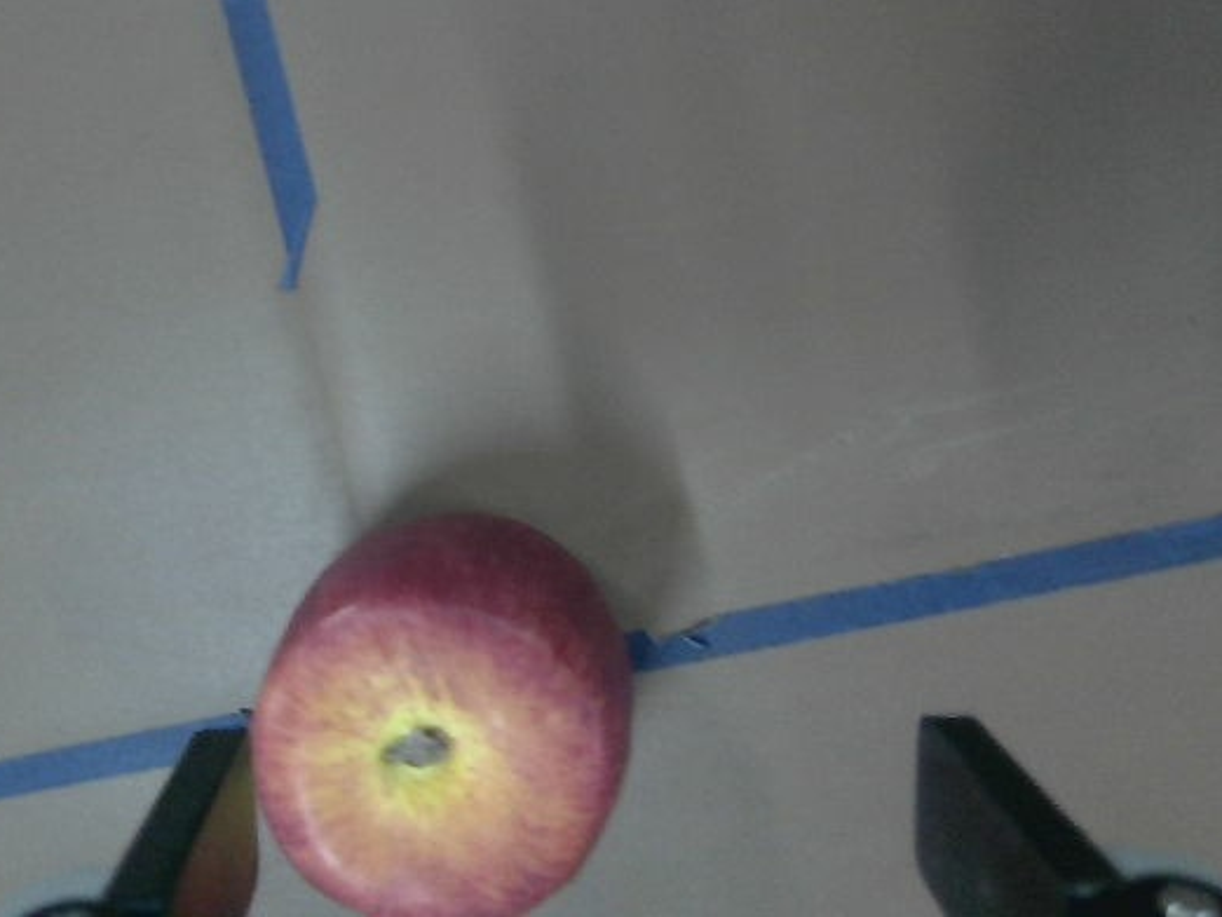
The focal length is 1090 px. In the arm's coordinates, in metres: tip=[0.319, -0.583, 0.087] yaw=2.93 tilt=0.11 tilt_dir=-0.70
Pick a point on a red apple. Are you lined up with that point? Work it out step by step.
Red apple: pixel (439, 711)
Where the gripper would land: (583, 666)
Error right in the picture ≈ -0.025 m
Error up in the picture ≈ -0.007 m
Picture right, in the arm's axes = (cos(yaw), sin(yaw)) = (cos(2.93), sin(2.93)) = (-0.978, 0.210)
Picture up, in the arm's axes = (-sin(yaw), cos(yaw)) = (-0.210, -0.978)
Move = error right * picture right + error up * picture up = -0.025 * (-0.978, 0.210) + (-0.007) * (-0.210, -0.978) = (0.026, 0.002) m
Target = tip + move = (0.319, -0.583) + (0.026, 0.002) = (0.345, -0.581) m
Distance to move = sqrt(0.026^2 + 0.002^2) = 0.026 m
Lined up (within 0.02 m)? 0.026 >= 0.02, so no
